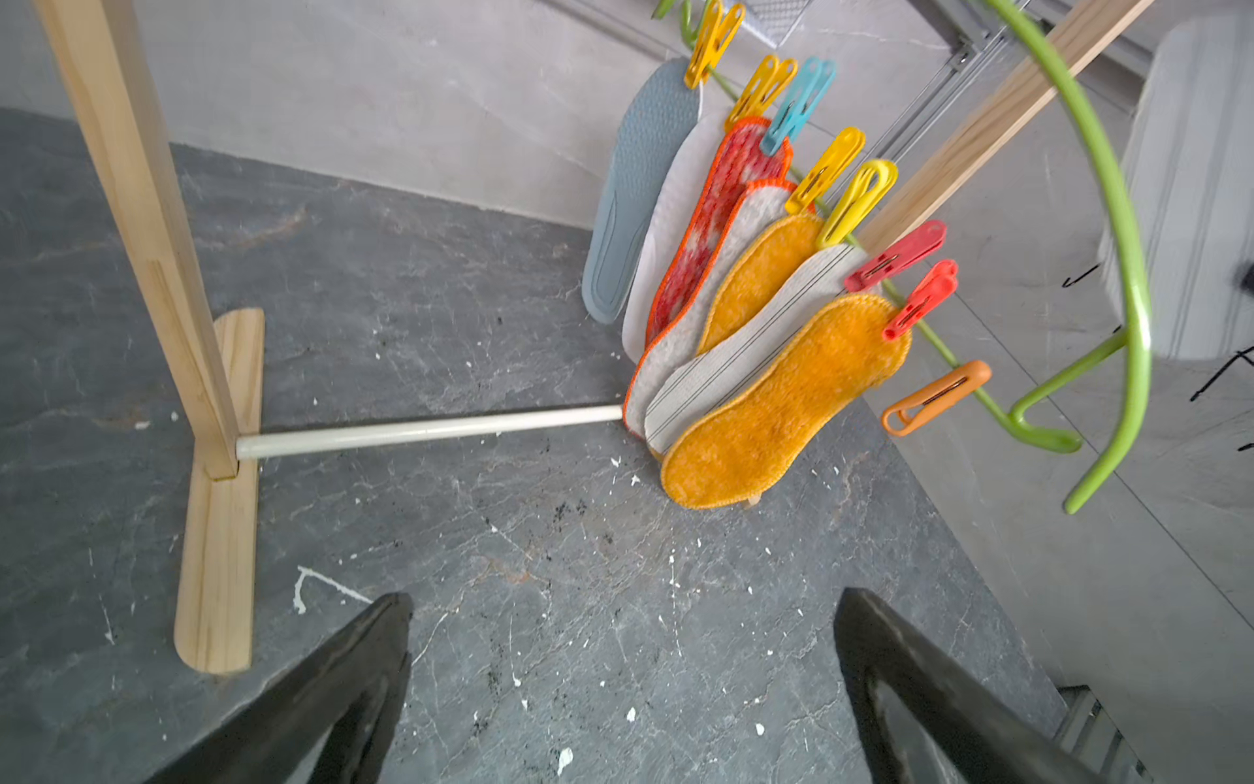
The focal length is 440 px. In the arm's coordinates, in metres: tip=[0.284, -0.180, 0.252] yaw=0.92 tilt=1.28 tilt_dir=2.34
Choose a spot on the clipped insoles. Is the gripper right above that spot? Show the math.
Clipped insoles: pixel (780, 420)
Spot straight below the gripper: (442, 751)
Offset right in the image ≈ 0.165 m
Offset up in the image ≈ 0.168 m
Image right, in the arm's axes = (cos(yaw), sin(yaw)) = (cos(0.92), sin(0.92)) = (0.606, 0.796)
Image up, in the arm's axes = (-sin(yaw), cos(yaw)) = (-0.796, 0.606)
Move = offset right × image right + offset up × image up = 0.165 × (0.606, 0.796) + 0.168 × (-0.796, 0.606) = (-0.034, 0.233) m
Target = tip + move = (0.284, -0.180) + (-0.034, 0.233) = (0.250, 0.053) m
Distance to move = √((-0.034)² + 0.233²) = 0.235 m
Lined up (within 0.02 m)? 0.235 ≥ 0.02, so no
